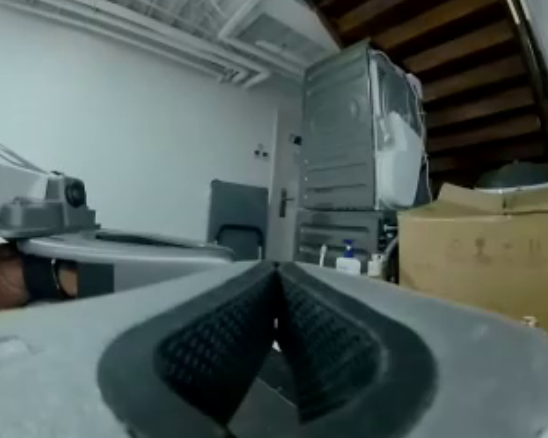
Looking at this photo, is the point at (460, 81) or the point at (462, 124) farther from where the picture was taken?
point at (462, 124)

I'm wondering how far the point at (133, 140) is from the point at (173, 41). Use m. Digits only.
1.05

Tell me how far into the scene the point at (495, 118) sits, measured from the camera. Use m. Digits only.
1.99

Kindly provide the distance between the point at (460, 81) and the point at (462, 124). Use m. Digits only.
0.51

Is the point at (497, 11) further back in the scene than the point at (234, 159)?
no

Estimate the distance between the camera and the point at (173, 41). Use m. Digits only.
2.19

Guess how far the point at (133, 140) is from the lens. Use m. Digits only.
2.37

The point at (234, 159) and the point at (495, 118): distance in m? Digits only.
2.67

